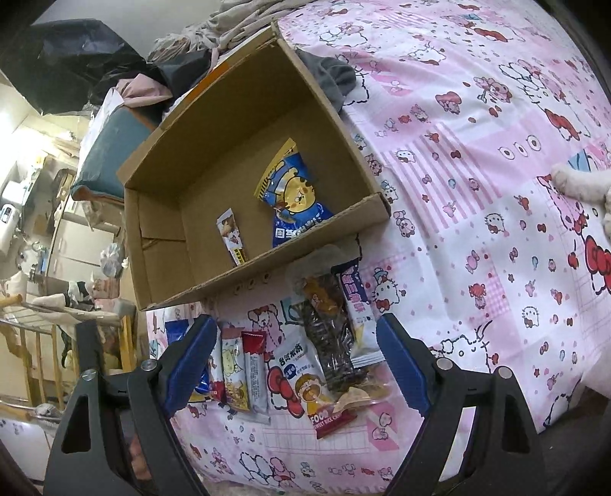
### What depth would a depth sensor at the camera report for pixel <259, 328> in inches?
~9.8 inches

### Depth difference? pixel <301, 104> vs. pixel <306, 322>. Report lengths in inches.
~1.3 inches

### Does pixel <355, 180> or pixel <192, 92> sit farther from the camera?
Pixel <192, 92>

